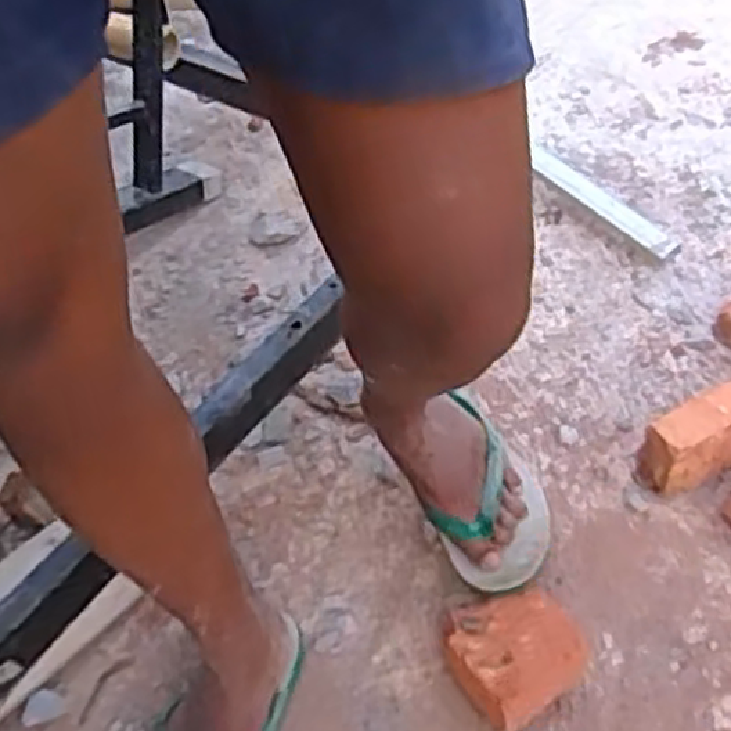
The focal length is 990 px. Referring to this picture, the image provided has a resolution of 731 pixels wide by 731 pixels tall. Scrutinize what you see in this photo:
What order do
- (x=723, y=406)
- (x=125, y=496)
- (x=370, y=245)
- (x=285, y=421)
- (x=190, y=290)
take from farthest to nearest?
(x=190, y=290) → (x=285, y=421) → (x=723, y=406) → (x=125, y=496) → (x=370, y=245)

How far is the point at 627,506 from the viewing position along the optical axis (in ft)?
3.547

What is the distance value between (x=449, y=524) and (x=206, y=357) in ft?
1.436

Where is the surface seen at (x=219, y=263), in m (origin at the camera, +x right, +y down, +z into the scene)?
(-0.201, -0.145, 1.373)

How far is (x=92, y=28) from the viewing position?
53.0cm

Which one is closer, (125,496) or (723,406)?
(125,496)

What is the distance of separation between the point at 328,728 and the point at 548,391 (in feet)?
1.510

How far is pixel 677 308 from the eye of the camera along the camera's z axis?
127.6cm

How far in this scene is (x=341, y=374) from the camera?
4.012 feet

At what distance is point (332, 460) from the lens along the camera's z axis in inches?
44.94

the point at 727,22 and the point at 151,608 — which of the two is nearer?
the point at 151,608

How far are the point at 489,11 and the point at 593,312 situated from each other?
876 mm

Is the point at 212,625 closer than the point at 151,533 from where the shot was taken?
No

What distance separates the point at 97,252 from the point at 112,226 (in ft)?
0.065

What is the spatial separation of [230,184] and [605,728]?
0.911 metres

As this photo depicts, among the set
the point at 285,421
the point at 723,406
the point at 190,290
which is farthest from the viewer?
the point at 190,290

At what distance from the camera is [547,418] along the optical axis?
3.838 feet

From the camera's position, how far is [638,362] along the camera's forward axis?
1229 millimetres

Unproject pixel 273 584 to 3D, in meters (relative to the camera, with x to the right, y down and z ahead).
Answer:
(-0.091, 0.216, 1.046)

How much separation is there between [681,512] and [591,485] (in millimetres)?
98

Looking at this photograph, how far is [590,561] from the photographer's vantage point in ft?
3.423

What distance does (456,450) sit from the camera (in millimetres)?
974

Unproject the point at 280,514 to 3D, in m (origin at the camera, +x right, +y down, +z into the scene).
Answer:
(-0.090, 0.155, 1.102)
